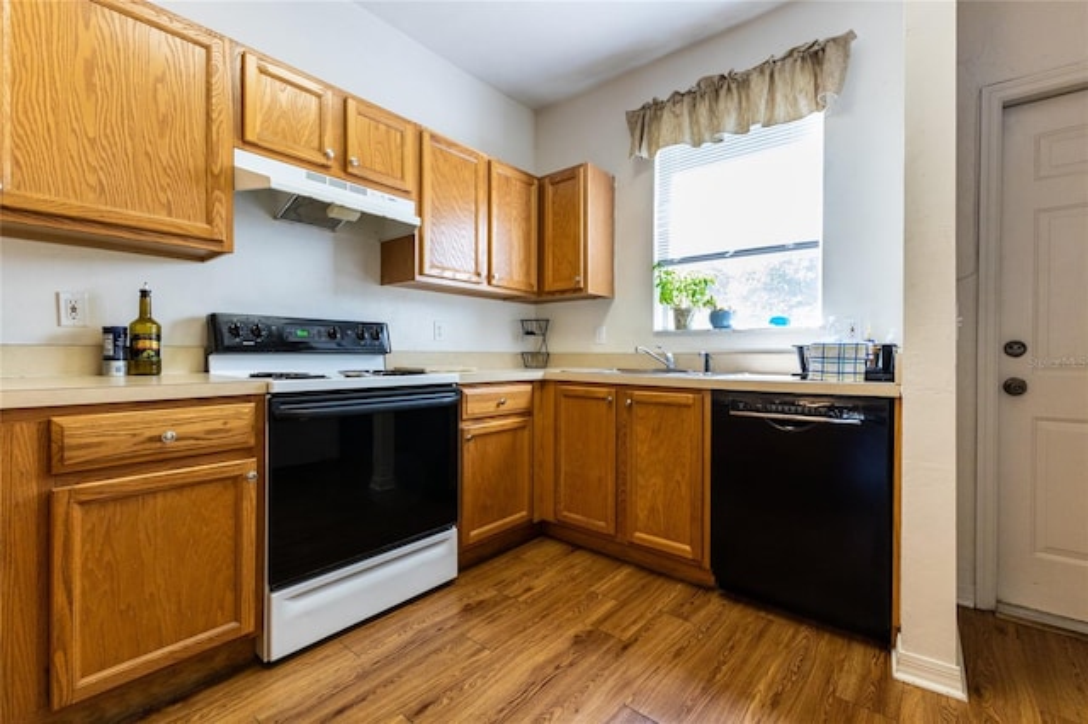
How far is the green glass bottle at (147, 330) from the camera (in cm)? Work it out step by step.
Opposite edges: (145, 284), (145, 376)
Physical size: about 32.1 cm
Size in pixels = 376 - 284 = 92 px
Focal length: about 490 px
Depth = focal length * physical size / size in pixels = 490 * 32.1 / 92 = 171.0 cm
